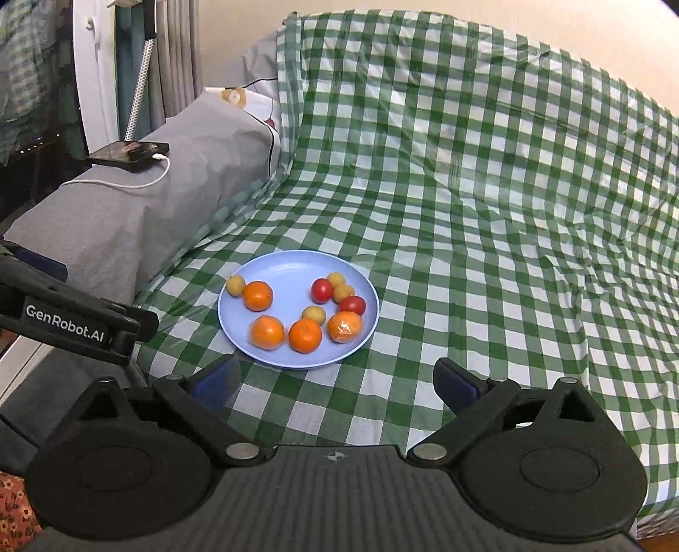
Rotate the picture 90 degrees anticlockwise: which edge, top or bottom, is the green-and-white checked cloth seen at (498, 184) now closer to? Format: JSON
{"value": "top"}
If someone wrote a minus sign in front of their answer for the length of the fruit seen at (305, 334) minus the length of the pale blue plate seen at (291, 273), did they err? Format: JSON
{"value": "no"}
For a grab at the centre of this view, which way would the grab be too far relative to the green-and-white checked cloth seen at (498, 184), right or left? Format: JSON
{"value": "left"}
